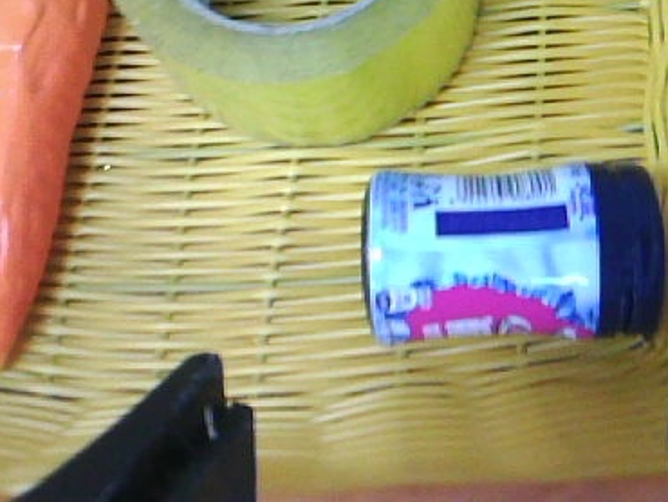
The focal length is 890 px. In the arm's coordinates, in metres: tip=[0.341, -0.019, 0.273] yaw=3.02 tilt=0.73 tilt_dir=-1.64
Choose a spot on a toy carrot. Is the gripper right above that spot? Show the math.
Toy carrot: at (37, 13)
Going straight down, the gripper lands at: (485, 459)
Error right in the image ≈ -0.132 m
Error up in the image ≈ 0.134 m
Image right, in the arm's axes = (cos(yaw), sin(yaw)) = (cos(3.02), sin(3.02)) = (-0.993, 0.121)
Image up, in the arm's axes = (-sin(yaw), cos(yaw)) = (-0.121, -0.993)
Move = error right × image right + error up × image up = -0.132 × (-0.993, 0.121) + 0.134 × (-0.121, -0.993) = (0.115, -0.149) m
Target = tip + move = (0.341, -0.019) + (0.115, -0.149) = (0.456, -0.168) m
Length of the move = √(0.115² + (-0.149)²) = 0.188 m
Lined up (within 0.02 m)? 0.188 ≥ 0.02, so no
